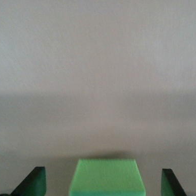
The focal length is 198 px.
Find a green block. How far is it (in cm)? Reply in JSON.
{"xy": [107, 188], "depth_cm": 14.8}
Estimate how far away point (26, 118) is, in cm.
20.0
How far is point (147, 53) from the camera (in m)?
0.20
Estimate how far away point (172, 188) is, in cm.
12.0
